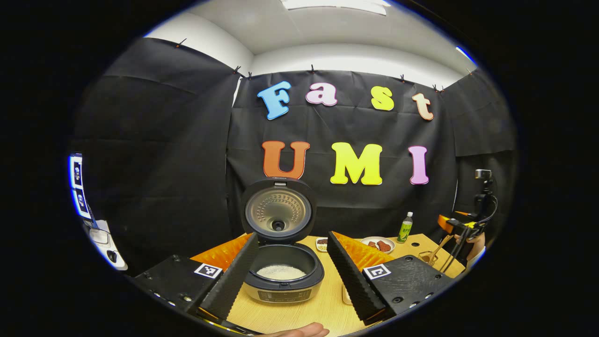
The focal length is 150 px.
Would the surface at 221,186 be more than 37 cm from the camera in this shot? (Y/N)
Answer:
Y
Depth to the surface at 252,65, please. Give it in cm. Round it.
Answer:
The surface at 252,65 sits about 101 cm away.
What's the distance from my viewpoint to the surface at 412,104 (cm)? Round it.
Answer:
Depth: 72 cm.
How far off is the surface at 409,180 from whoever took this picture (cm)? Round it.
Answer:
Somewhere near 75 cm.
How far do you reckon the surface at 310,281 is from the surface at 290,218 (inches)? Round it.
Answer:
Just about 9 in.
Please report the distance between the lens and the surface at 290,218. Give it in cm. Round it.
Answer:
It's about 42 cm away.
